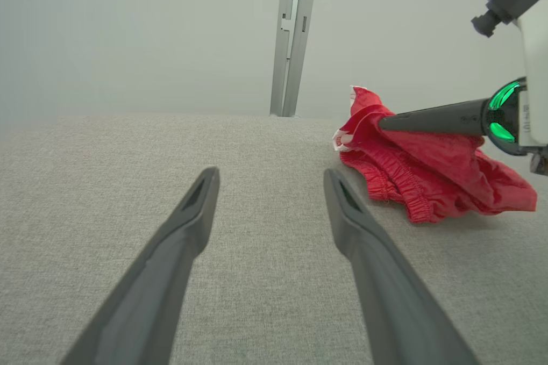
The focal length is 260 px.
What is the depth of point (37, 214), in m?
0.233
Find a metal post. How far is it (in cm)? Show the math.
Position in the image: (292, 43)
Edge pixels: (275, 45), (305, 48)
Apparent size = sqrt((305 - 275)^2 + (48 - 45)^2) = 30 px
Actual size: about 7.9 cm
Distance from the camera = focal length * actual size / apparent size = 260 * 7.9 / 30 = 68.5 cm
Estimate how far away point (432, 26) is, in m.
0.669
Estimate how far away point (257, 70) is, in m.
0.706
